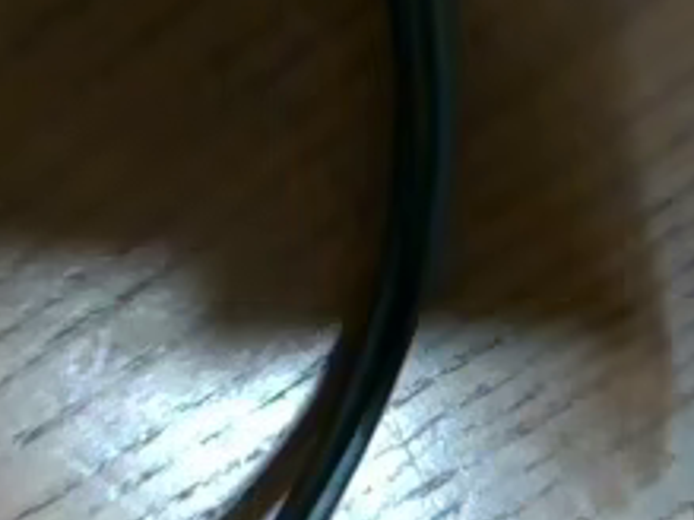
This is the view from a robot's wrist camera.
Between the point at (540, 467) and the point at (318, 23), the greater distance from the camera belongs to the point at (540, 467).
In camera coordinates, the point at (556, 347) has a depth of 9.9 cm.
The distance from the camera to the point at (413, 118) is 8.7 cm.
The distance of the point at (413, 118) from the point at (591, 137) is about 1.6 cm.
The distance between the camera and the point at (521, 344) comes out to 9.8 cm.
